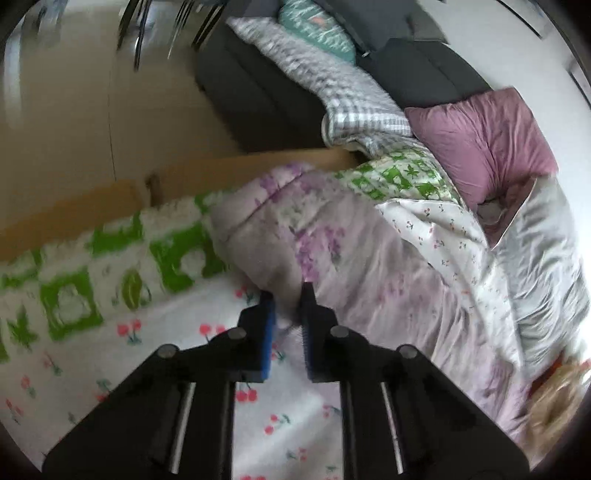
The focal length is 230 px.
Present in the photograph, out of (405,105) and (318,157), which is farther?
(405,105)

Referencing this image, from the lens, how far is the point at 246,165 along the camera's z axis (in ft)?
0.698

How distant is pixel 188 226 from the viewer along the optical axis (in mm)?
131

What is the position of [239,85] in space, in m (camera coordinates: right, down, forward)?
(-0.128, -0.409, 0.520)

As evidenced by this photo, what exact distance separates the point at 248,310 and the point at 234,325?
22 millimetres

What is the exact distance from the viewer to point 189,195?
0.552 ft

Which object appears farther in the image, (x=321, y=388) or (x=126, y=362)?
(x=321, y=388)

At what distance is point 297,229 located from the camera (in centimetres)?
13.8

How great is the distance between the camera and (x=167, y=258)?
11.3cm

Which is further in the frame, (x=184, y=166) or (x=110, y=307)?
(x=184, y=166)

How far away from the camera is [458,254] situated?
0.813ft

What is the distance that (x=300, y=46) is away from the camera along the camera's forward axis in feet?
1.486

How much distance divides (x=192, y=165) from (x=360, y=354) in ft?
0.627

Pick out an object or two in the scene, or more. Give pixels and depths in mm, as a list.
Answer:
- green-and-white patterned cover [92, 270]: 89 mm

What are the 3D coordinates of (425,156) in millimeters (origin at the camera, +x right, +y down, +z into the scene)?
(257, -143, 344)

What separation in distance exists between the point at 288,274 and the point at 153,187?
131 mm

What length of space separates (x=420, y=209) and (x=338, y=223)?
18.6cm

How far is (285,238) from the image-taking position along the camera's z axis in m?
0.126
